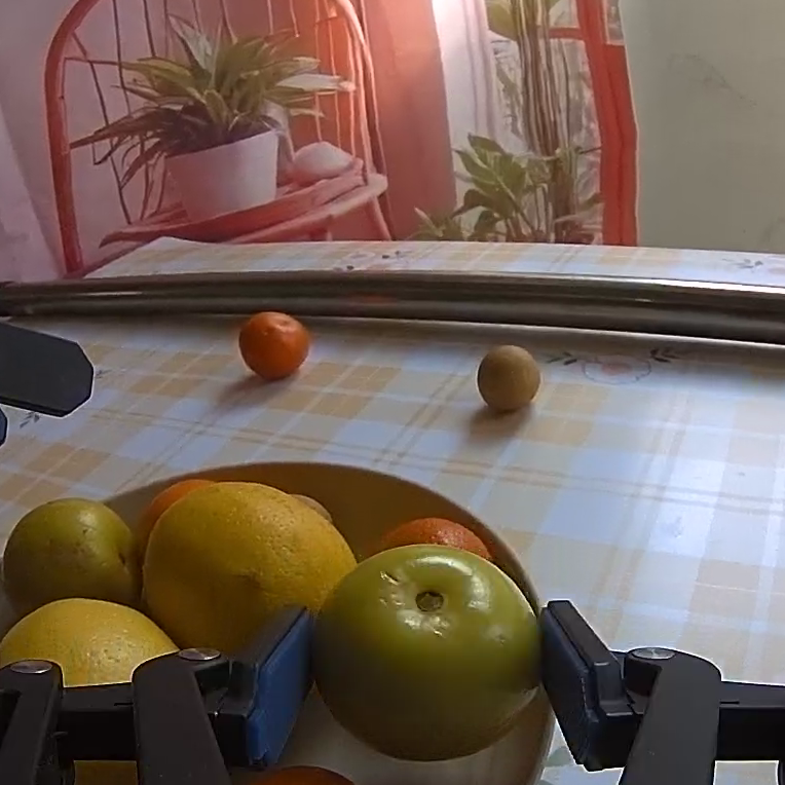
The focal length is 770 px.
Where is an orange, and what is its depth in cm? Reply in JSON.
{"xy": [270, 339], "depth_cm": 37.7}
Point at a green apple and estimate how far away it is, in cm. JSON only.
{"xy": [424, 641], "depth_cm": 12.2}
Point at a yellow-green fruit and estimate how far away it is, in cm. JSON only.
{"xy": [65, 548], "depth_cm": 21.2}
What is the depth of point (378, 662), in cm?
12.2
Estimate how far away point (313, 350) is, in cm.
41.6
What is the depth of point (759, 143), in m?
1.229
